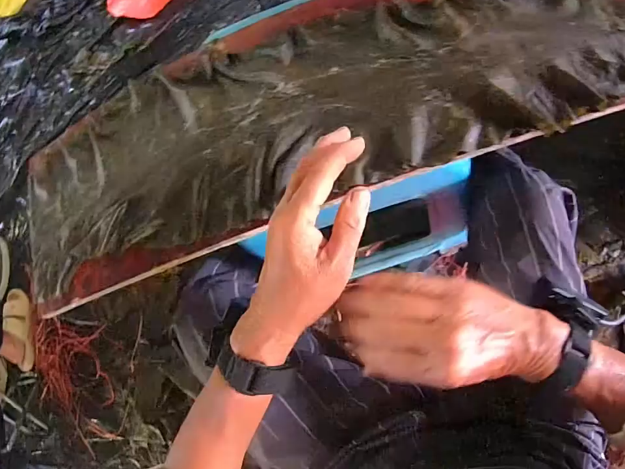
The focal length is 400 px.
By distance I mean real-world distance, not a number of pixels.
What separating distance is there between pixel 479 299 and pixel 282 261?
5.42 inches

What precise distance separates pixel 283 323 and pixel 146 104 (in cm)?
34.2

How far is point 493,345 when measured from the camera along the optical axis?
241 millimetres

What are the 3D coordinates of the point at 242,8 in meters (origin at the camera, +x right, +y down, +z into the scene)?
(-0.206, -0.635, 0.990)

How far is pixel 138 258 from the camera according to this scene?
415 millimetres

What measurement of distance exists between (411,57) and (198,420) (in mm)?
389

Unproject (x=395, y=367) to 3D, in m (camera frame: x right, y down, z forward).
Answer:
(0.054, 0.088, 0.251)

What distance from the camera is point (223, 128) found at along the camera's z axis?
1.358 feet

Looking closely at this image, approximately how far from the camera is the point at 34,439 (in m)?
0.91

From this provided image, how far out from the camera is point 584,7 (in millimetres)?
332

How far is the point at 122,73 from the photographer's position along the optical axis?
1.06 m

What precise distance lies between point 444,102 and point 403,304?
0.704ft

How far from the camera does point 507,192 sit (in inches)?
15.20

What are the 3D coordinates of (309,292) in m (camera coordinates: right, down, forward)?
(-0.002, 0.039, 0.270)

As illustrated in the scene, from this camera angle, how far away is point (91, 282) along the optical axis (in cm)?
42.5

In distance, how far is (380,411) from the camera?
1.263 feet
